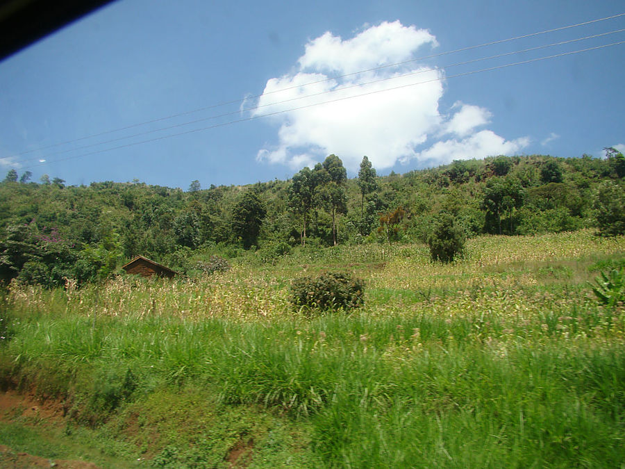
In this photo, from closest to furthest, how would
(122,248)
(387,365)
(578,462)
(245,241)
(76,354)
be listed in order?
(578,462) → (387,365) → (76,354) → (122,248) → (245,241)

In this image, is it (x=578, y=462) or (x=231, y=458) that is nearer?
(x=578, y=462)

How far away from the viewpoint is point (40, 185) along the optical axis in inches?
912

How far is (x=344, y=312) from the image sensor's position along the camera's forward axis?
6457mm

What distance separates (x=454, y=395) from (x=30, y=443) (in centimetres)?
429

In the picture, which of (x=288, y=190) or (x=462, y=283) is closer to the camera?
(x=462, y=283)

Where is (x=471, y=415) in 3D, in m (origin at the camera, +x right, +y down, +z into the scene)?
(1.35, 1.53, 2.72)

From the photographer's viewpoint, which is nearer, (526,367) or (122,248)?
(526,367)

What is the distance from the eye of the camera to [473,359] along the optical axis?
3.33 m

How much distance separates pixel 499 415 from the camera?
2.71 m

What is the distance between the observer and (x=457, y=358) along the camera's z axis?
3.40 metres

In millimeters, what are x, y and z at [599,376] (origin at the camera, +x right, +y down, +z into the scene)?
(2671, 1324, 2990)

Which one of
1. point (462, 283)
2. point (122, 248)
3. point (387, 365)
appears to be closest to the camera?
point (387, 365)

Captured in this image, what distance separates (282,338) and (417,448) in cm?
225

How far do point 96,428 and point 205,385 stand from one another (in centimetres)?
118

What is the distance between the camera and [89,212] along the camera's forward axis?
62.8 ft

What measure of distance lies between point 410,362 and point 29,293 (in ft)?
26.6

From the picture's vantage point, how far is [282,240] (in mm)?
39562

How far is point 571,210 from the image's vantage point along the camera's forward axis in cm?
3703

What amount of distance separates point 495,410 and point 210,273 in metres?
18.2

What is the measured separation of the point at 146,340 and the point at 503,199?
4198 centimetres

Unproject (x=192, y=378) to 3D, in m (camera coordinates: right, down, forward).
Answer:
(-1.39, 1.66, 3.72)

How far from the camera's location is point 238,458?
2699mm
